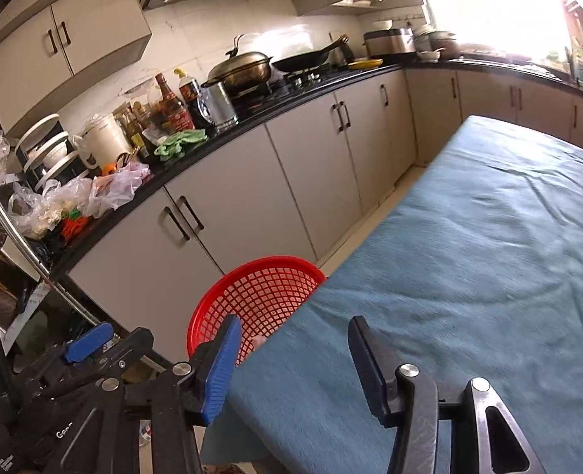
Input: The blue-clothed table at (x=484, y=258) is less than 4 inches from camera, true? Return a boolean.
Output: false
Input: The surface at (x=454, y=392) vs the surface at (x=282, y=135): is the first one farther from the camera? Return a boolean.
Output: false
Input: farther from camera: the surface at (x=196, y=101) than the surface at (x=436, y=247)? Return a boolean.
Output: true
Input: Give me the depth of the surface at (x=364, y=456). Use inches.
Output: 4.2
